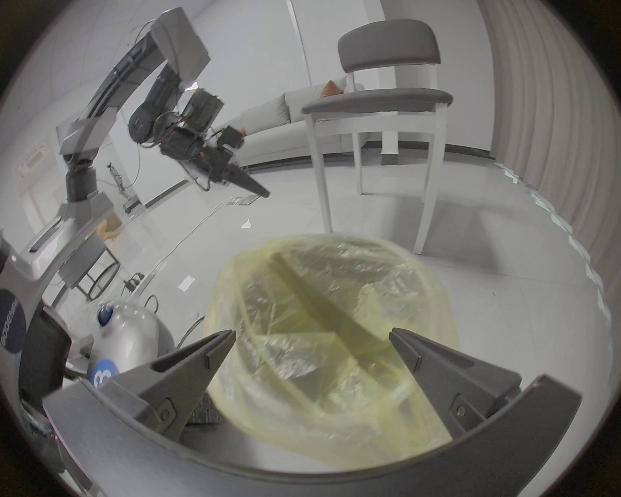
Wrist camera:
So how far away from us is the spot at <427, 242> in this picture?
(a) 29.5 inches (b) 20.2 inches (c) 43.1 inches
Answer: b
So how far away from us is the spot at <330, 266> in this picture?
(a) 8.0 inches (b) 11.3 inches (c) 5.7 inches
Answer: a
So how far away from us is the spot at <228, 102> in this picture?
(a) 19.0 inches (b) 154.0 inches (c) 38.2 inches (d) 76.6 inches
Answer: d
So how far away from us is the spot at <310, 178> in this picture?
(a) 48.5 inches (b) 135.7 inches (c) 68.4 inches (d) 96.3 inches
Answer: a
